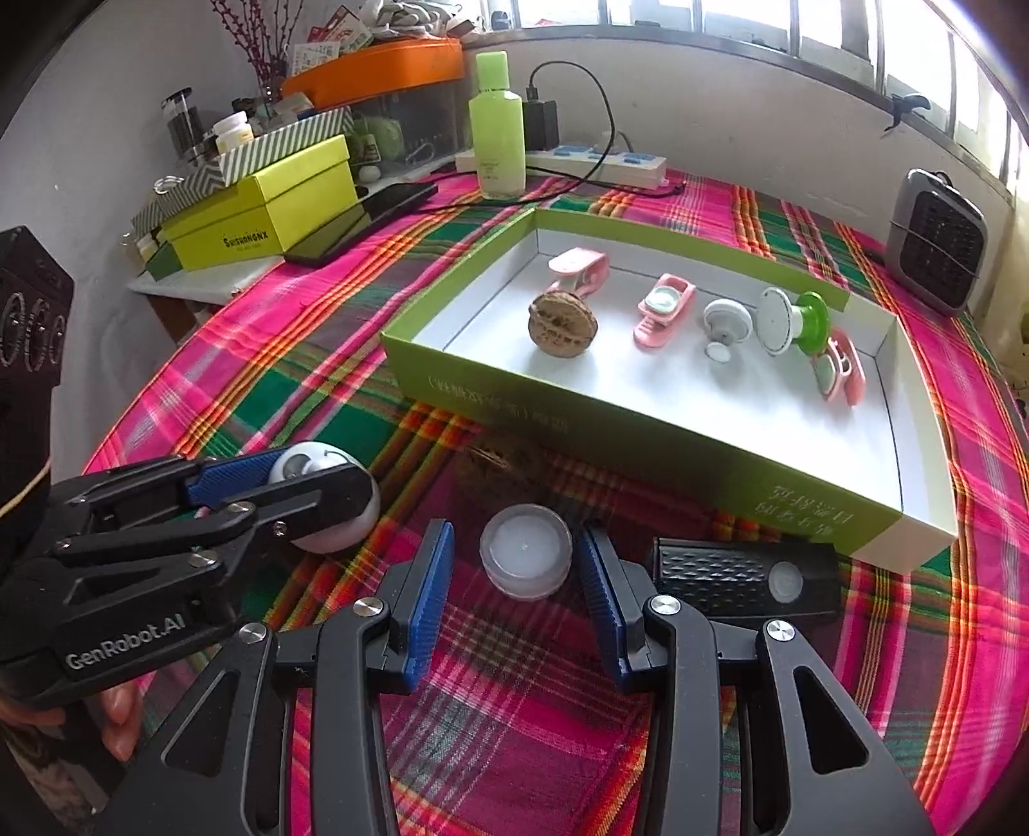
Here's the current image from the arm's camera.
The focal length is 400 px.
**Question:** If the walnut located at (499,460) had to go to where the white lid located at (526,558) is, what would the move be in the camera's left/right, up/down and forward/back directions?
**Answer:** right by 0.8 centimetres, down by 2.8 centimetres and back by 1.3 centimetres

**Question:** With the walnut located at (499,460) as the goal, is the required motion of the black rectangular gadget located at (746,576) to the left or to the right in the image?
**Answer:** left

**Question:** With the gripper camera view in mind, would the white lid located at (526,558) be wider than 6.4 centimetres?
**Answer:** no

